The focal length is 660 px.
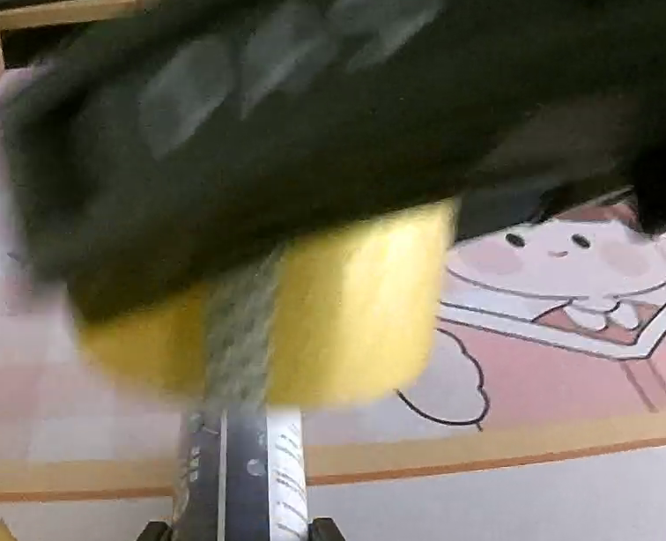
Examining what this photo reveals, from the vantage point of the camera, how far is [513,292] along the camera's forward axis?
0.264 m

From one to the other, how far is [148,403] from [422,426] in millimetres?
87

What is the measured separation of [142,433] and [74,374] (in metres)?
0.036

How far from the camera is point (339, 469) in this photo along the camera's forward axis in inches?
7.34

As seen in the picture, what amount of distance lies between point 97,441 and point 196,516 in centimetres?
7.6

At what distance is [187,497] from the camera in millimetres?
127

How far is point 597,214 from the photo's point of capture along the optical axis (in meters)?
0.328

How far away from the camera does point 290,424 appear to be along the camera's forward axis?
15.1 centimetres

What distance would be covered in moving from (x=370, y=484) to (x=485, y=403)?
54 mm

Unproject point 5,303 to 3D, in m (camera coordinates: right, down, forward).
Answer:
(-0.124, 0.010, 0.230)

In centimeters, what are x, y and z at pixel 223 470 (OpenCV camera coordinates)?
(-2.3, 4.2, 13.2)

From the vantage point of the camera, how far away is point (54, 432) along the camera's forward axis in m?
0.185

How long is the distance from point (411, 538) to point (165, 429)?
8.1 centimetres

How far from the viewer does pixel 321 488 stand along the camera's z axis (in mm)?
180

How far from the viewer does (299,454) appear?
14.5 centimetres

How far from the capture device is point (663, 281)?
286 millimetres

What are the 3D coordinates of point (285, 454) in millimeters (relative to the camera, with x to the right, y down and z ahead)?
(-10, 40, 141)

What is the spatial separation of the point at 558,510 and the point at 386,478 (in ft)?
0.178
